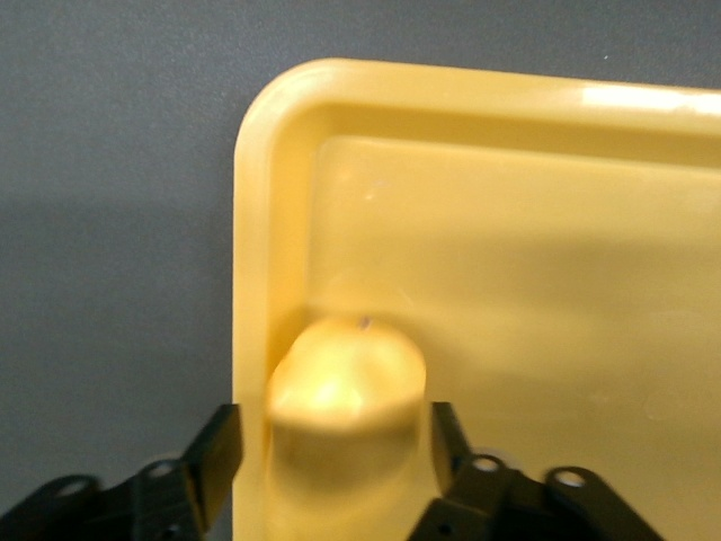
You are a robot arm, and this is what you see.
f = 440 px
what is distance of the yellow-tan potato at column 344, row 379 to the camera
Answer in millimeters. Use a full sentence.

The camera is separated from the yellow-tan potato at column 344, row 379 by 161 mm.

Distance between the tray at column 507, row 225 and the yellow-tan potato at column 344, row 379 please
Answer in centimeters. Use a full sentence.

Between the tray at column 507, row 225 and the yellow-tan potato at column 344, row 379, the distance is 9.3 cm.

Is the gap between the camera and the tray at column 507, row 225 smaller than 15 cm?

no

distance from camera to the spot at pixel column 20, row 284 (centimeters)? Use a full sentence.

In this image, the depth of the spot at pixel column 20, row 284 is roughly 20.6 cm.

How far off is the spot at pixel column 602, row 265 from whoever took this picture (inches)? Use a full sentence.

The distance between the lens and the spot at pixel column 602, row 265 is 7.3 in.

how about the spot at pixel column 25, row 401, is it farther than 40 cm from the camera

no

